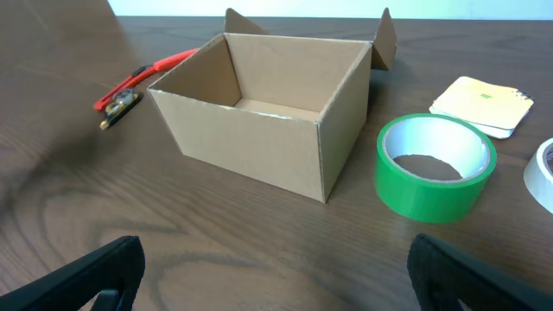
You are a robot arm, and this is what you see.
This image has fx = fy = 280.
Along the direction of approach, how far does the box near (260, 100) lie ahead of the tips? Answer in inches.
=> 12.8
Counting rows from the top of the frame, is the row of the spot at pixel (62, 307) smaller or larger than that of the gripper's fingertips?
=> larger
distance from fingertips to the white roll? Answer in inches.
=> 10.1
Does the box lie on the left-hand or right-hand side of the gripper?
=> left
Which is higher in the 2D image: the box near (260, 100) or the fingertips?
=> the box near (260, 100)
